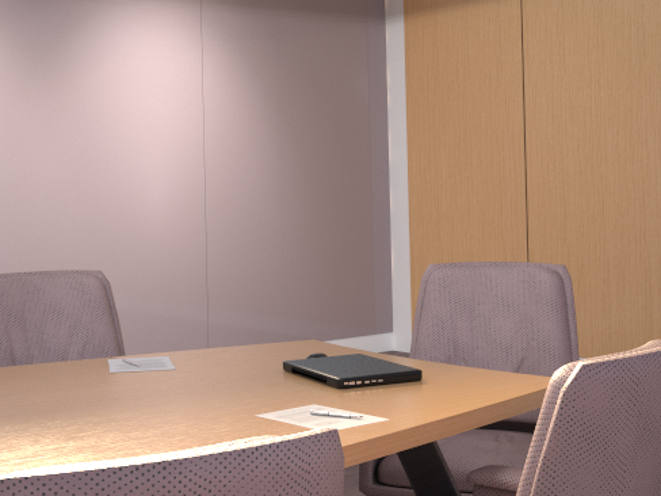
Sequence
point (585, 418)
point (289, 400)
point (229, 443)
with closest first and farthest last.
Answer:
point (229, 443), point (585, 418), point (289, 400)

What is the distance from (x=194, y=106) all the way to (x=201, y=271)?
1039mm

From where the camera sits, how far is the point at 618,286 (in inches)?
277

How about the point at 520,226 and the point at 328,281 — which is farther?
the point at 328,281

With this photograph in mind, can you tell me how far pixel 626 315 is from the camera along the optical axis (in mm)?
7004

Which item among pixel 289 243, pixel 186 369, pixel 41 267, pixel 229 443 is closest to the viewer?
pixel 229 443

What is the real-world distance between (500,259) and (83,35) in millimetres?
2962

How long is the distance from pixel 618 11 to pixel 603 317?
1.78m

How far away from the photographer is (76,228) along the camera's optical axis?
6.99 meters

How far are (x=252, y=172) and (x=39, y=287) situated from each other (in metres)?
3.98

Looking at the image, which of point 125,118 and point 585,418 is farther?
point 125,118

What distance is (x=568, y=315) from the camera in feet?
12.4

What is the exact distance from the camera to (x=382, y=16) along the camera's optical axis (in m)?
8.44

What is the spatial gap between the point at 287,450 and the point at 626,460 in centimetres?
80

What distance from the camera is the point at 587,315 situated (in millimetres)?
7224

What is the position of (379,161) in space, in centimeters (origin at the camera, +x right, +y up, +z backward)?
(35, 61, -846)

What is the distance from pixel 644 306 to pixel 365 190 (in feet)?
7.37

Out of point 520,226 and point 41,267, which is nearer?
point 41,267

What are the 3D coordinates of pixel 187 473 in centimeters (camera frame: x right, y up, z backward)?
(-15, -24, -129)

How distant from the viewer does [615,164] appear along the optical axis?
6.99 metres

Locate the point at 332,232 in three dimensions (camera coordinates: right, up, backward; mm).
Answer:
(12, 109, -8210)

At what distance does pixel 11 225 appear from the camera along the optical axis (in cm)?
674

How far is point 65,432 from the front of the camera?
239 cm
